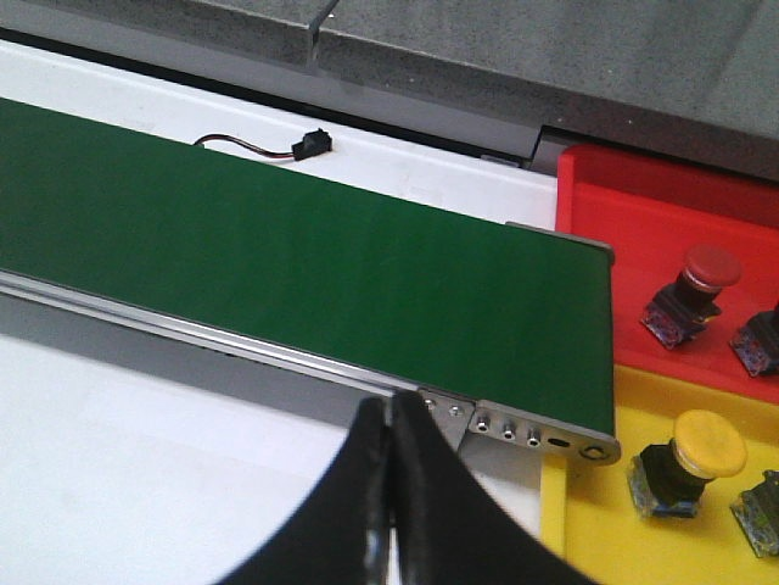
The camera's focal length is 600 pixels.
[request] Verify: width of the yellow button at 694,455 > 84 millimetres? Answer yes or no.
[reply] No.
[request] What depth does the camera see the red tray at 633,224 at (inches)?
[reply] 21.7
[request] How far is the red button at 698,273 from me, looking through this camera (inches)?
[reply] 16.1
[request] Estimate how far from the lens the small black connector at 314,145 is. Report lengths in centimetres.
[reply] 56.1
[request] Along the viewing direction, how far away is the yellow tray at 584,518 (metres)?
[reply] 0.362
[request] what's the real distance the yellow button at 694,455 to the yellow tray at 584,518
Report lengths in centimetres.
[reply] 8.0
